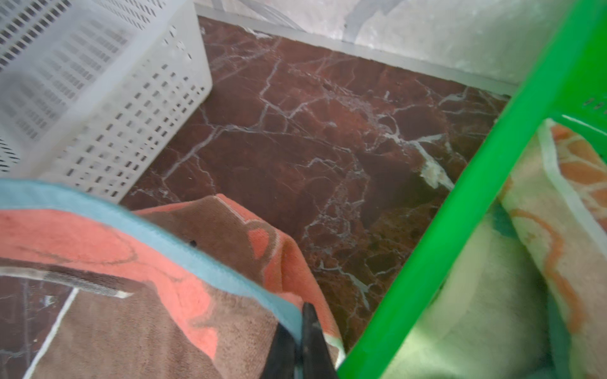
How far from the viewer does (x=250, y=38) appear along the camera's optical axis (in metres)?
0.273

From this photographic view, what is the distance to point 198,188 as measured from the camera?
8.89 inches

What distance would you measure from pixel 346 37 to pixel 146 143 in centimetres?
26.0

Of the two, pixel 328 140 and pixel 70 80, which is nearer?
pixel 328 140

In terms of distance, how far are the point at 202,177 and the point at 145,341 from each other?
0.149 meters

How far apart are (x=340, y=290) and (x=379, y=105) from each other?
0.579 feet

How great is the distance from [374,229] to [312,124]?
11.8 centimetres

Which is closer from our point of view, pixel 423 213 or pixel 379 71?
pixel 423 213

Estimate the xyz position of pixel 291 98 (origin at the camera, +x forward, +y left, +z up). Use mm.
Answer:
(242, 5, 98)

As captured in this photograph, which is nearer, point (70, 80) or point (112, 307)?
point (112, 307)

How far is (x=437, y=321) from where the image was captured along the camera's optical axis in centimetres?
12.9

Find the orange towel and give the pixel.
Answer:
(578, 164)

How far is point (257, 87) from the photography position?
25.1 cm

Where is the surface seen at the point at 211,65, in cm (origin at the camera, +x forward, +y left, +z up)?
(26.8, 10.6, 14.7)

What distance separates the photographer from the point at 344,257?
7.48 inches

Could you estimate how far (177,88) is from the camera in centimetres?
20.1

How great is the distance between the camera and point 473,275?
0.129 m

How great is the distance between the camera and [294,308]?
3.30 inches
